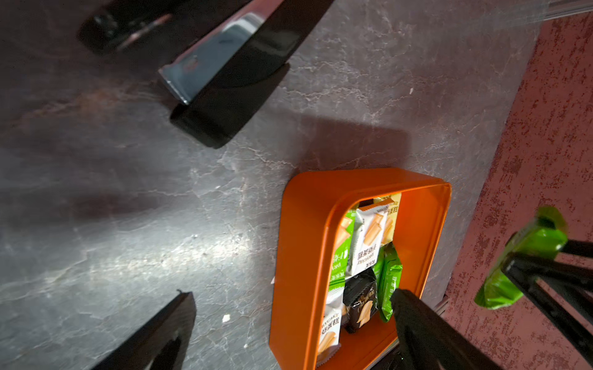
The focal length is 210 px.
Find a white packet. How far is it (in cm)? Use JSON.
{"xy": [371, 215], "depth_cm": 19.3}
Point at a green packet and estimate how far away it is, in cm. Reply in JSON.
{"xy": [392, 264], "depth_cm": 25.0}
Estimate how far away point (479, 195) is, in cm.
58.6
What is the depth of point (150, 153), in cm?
11.3
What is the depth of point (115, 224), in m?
0.11
